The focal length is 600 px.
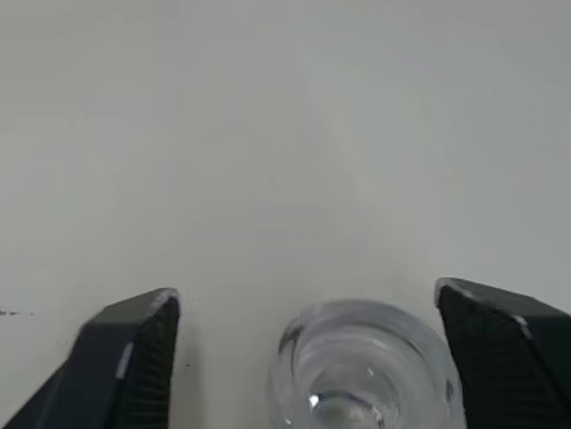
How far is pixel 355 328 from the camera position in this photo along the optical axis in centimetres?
11.5

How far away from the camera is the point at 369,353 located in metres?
0.111

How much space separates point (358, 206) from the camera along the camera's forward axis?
146 millimetres

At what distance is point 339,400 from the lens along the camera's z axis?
106 millimetres

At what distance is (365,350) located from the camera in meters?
0.112

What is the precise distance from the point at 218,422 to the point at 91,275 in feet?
0.143

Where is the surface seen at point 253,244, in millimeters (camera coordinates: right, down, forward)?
(-7, 7, 133)

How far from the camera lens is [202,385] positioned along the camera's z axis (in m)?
0.108

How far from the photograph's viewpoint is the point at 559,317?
0.247 ft

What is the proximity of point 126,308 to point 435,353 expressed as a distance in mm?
56

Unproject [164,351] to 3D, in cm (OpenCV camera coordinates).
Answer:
(-2.0, 2.3, 9.9)

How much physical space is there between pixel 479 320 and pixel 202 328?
0.174ft

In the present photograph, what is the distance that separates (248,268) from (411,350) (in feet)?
0.125

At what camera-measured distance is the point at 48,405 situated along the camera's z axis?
0.205 feet
